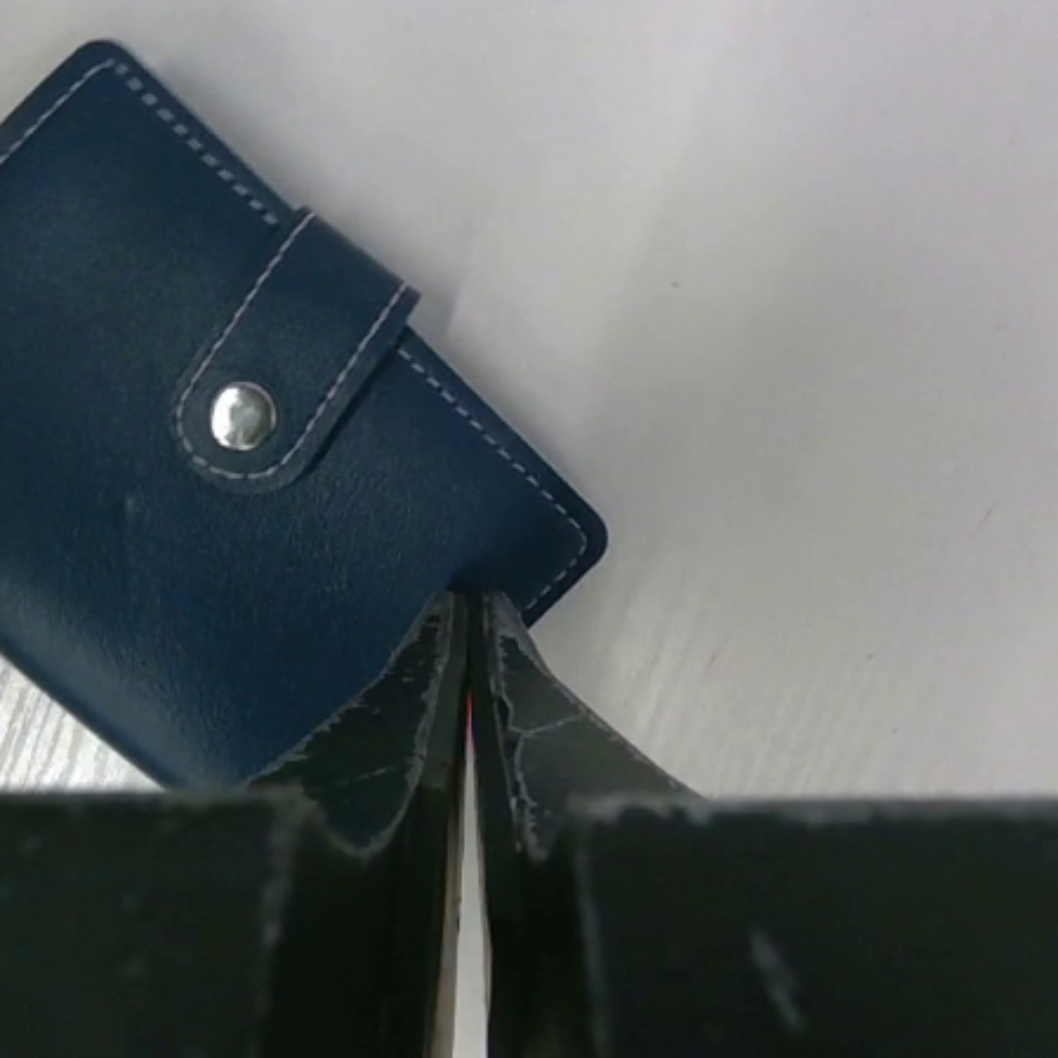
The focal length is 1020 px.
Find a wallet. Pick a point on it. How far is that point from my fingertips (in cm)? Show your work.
Where the fingertips would meet: pixel (464, 611), depth ≈ 15.0 cm
Wallet: pixel (116, 404), depth ≈ 14.5 cm
Ahead = object depth - fingertip depth = 14.5 - 15.0 = -0.5 cm
Right of the fingertips ≈ -5.0 cm
Down from the fingertips ≈ -3.0 cm
Straight-line distance = √(ahead² + right² + down²) = √((-0.5)² + (-5.0)² + (-3.0)²) = 5.9 cm
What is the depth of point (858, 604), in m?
0.163
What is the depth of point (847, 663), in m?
0.163
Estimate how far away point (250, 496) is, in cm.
14.9
